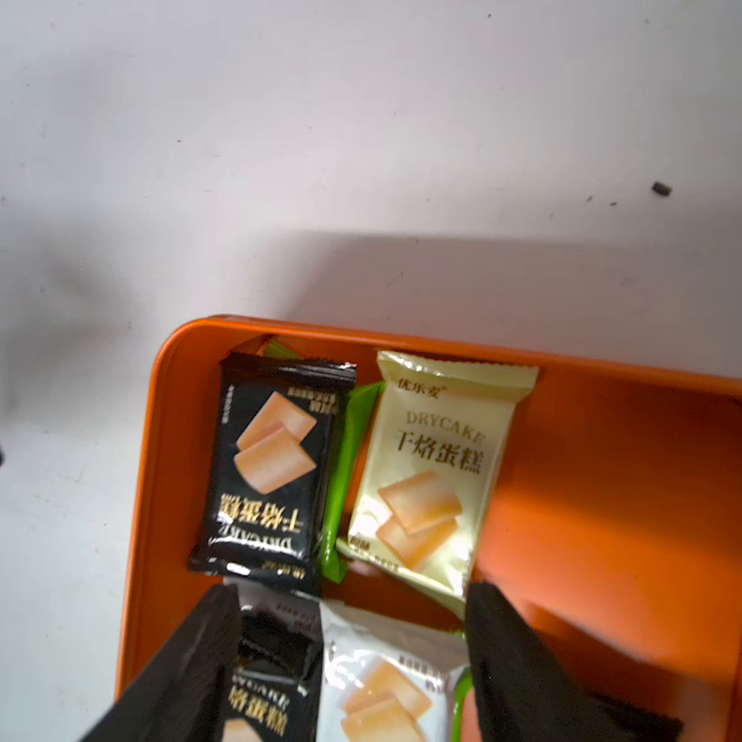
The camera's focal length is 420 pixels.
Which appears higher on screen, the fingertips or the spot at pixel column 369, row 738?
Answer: The fingertips are higher in the picture.
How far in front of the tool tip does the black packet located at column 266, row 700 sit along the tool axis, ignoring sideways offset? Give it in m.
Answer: 0.017 m more.
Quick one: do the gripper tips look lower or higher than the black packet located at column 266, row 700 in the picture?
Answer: In the picture, the gripper tips appear higher than the black packet located at column 266, row 700.
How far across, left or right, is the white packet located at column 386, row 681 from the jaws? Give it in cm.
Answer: 1.1 cm to the right to line up with the white packet located at column 386, row 681.
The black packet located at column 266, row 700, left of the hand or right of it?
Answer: Hmm, left.
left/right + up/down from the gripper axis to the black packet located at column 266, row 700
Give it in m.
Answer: The in-plane displacement from the gripper axis to the black packet located at column 266, row 700 amounts to 0.028 m to the left and 0.071 m down.
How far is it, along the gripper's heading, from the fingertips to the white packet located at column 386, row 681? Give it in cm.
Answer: 1.2 cm in the pointing direction.
